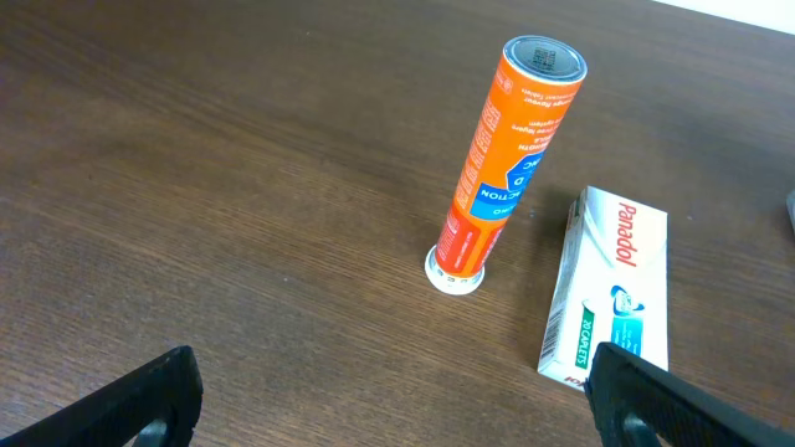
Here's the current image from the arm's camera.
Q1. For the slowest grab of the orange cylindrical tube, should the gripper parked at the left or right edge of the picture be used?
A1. Left.

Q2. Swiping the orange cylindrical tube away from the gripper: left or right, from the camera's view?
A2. Right.

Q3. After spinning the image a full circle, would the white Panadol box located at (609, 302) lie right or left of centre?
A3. Right.

